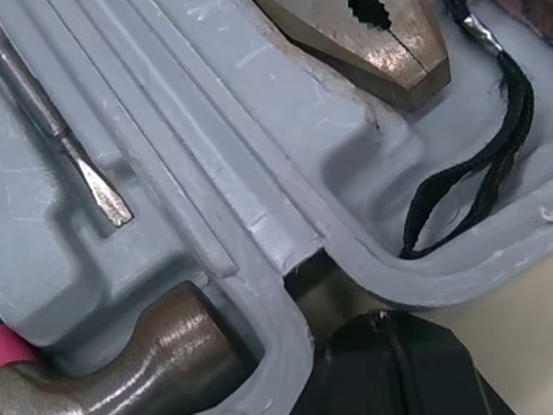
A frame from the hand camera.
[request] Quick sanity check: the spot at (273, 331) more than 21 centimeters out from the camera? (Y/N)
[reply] N
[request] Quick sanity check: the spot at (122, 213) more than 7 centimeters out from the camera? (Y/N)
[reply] Y
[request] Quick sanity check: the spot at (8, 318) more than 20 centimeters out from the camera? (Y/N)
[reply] N
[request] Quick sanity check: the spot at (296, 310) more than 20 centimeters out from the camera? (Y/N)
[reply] N
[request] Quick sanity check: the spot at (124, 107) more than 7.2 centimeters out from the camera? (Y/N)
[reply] Y
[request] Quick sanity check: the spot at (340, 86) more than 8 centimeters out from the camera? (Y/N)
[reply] Y
